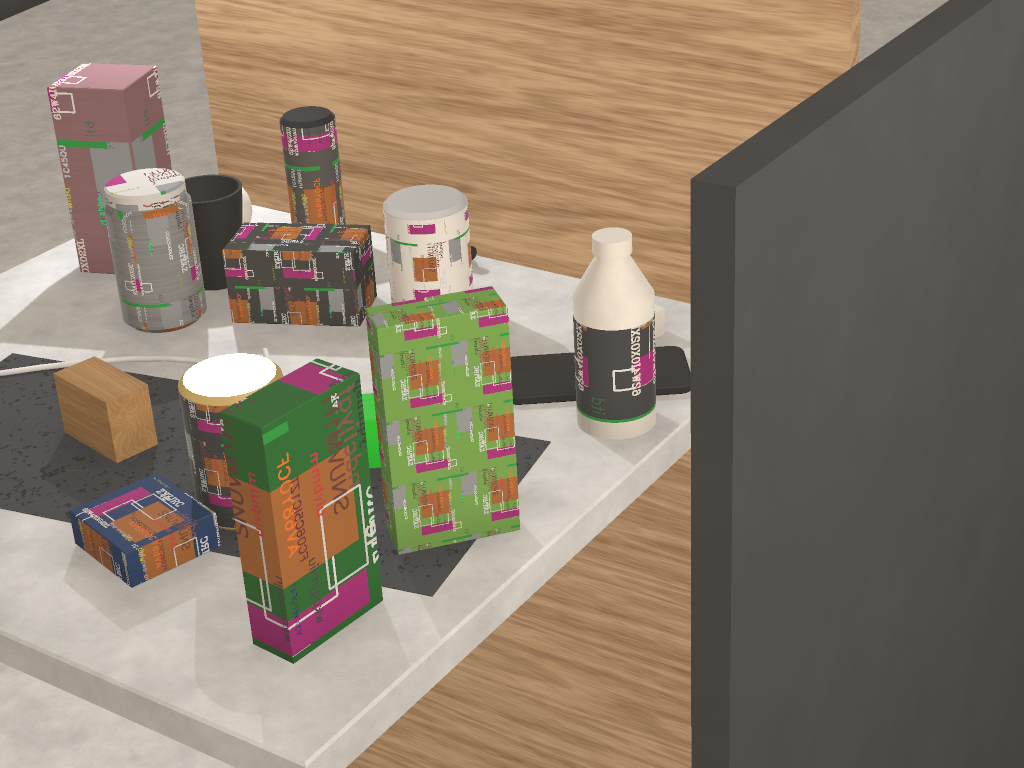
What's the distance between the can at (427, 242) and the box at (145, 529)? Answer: 0.40 metres
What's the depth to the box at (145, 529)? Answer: 1.20 metres
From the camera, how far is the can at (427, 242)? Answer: 1.48 metres
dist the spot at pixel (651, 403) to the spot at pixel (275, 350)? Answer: 0.36 metres
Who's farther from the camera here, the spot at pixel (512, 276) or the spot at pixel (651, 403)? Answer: the spot at pixel (512, 276)
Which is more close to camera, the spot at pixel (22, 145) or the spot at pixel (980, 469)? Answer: the spot at pixel (980, 469)
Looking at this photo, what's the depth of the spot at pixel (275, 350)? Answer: 1.50 metres
